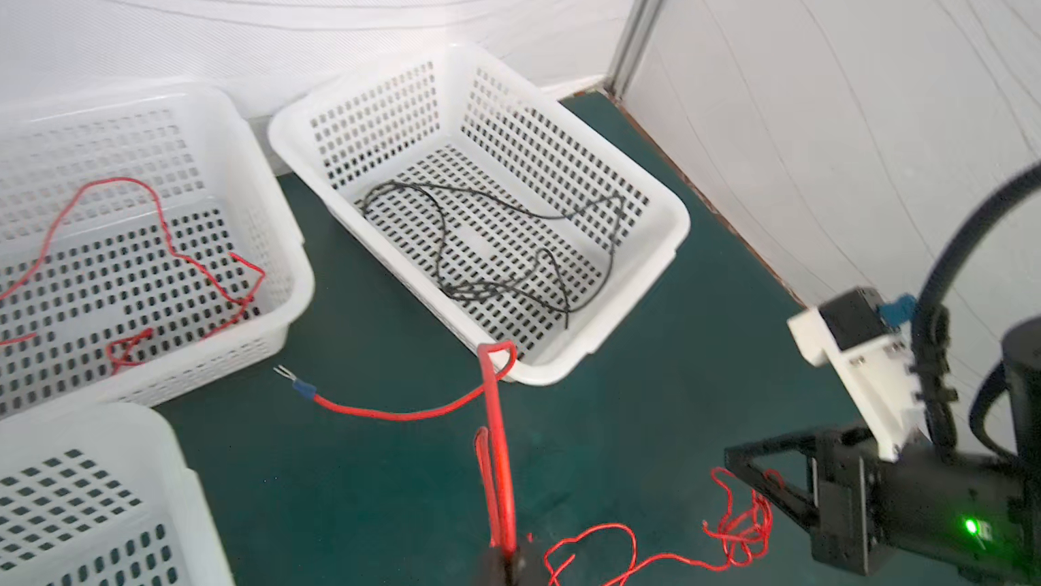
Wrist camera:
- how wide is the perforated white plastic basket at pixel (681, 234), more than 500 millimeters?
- Nope
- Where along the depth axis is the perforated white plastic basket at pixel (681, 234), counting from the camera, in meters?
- Around 0.439 meters
